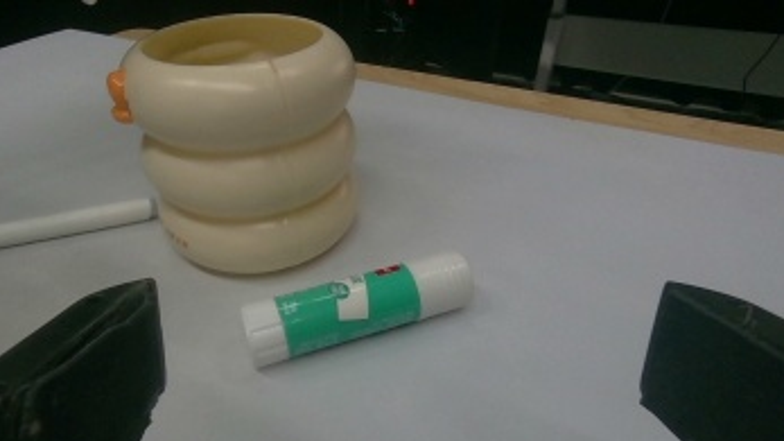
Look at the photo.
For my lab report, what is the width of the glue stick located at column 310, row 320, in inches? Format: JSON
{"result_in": 0.9}
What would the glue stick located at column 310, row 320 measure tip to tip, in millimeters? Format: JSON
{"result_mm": 94}
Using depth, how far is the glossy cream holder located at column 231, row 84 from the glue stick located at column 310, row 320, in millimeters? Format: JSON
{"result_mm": 92}
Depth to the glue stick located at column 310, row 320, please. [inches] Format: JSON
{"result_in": 7.4}
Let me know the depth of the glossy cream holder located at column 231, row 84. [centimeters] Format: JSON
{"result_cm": 17.9}
